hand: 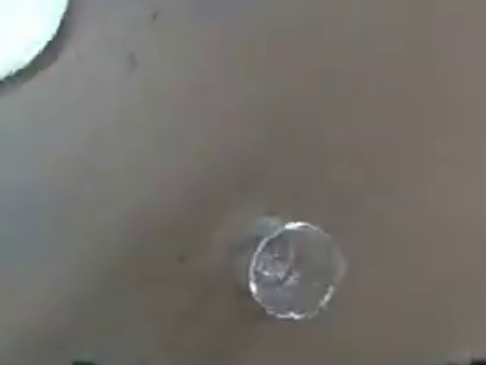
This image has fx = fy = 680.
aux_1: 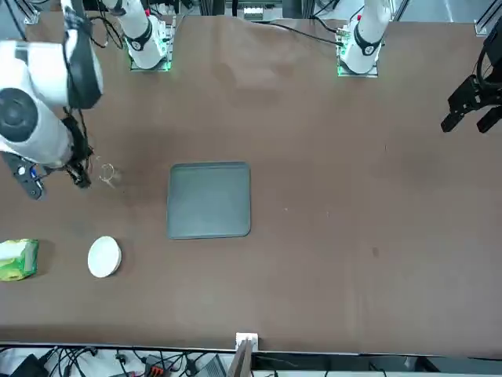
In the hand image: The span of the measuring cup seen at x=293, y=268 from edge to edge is 8.1cm.
